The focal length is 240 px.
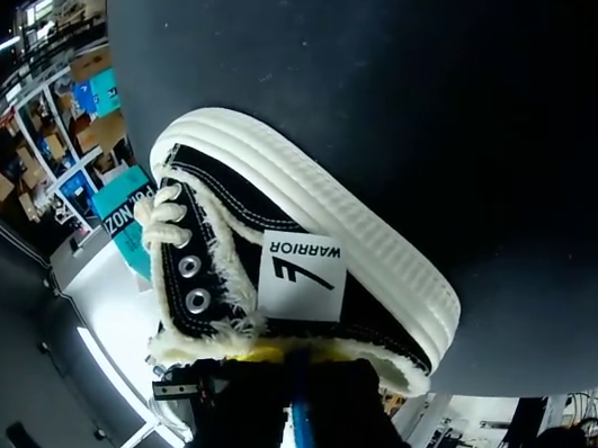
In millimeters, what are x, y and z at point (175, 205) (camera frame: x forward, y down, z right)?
(113, -11, -65)

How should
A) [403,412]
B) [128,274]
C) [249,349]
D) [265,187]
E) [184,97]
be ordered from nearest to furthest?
1. [249,349]
2. [265,187]
3. [184,97]
4. [403,412]
5. [128,274]

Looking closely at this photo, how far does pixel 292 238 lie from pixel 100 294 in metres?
3.742

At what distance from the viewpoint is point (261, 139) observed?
12.2 centimetres

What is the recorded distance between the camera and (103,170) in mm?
1877

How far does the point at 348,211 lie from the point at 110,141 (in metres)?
1.634

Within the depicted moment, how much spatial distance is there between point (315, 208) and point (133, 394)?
3077 mm

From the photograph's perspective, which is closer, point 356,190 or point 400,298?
point 400,298

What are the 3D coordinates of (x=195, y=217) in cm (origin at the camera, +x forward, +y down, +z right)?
(11.1, -0.4, -5.2)

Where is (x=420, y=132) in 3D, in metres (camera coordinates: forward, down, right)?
(0.074, -0.035, 0.044)

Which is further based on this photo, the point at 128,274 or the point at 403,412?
the point at 128,274

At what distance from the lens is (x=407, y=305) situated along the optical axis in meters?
0.087

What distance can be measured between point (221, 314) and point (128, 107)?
1.334 ft

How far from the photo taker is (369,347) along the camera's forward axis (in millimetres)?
82

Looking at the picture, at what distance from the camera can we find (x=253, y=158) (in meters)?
0.116

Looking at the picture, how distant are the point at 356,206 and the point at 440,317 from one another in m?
0.066

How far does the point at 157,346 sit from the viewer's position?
0.260ft

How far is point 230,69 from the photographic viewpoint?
113 millimetres

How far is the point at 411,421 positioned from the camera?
1170mm

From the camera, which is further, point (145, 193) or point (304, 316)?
point (145, 193)

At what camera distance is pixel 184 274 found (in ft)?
0.308

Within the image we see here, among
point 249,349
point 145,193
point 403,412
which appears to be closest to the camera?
point 249,349
